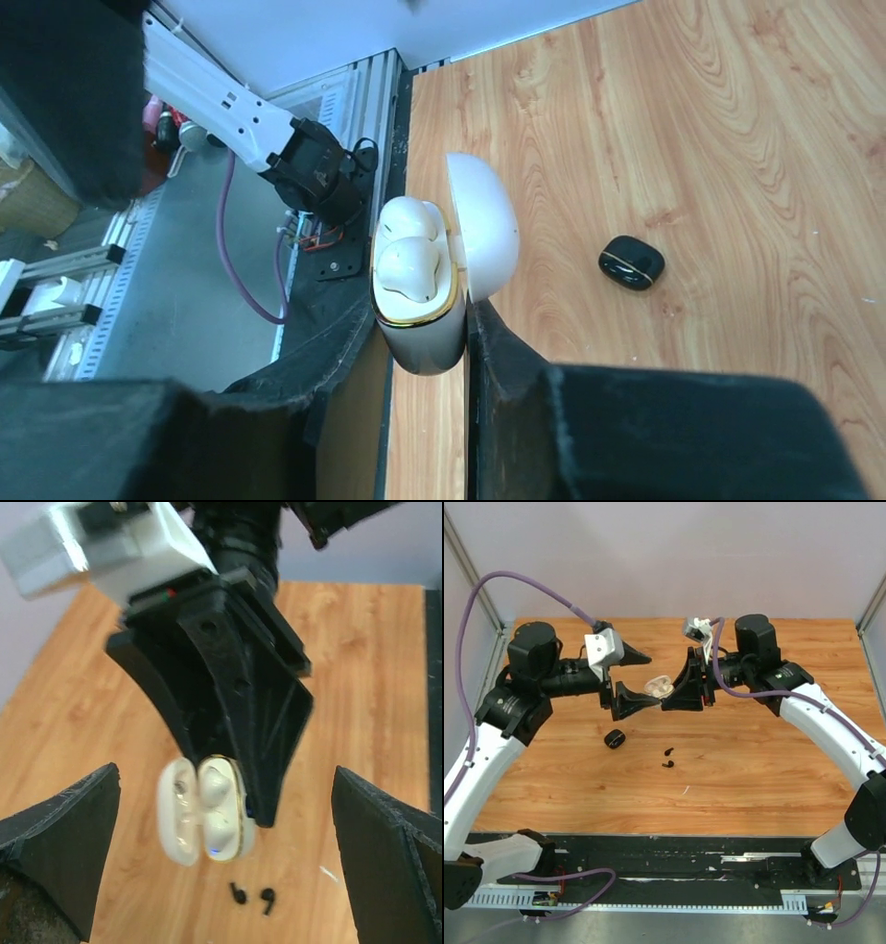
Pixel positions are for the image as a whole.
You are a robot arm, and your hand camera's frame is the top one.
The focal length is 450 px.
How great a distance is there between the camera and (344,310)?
1.745ft

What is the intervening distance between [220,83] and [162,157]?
50.0 centimetres

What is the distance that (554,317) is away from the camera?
43.2 centimetres

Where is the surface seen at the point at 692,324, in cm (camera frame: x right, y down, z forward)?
(21.7, 6.7, 38.2)

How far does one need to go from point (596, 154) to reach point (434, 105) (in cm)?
25.1

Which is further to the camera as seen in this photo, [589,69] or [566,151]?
[589,69]

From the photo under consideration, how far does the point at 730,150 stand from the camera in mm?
437

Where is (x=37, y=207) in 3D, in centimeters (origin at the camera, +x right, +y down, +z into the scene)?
(-189.0, -19.2, 209.0)

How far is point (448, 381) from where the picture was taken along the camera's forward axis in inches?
17.51

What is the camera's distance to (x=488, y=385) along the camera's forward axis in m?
0.07

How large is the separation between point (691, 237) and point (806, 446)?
0.44 metres

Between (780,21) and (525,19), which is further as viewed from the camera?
(525,19)

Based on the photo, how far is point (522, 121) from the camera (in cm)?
56.1

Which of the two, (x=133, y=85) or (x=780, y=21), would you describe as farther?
(x=780, y=21)

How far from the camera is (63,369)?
69.9cm

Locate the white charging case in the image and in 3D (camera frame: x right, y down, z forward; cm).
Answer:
(421,339), at (-0.4, 2.2, 10.8)

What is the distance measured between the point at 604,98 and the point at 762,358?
1.058ft

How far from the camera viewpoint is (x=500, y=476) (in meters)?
0.06
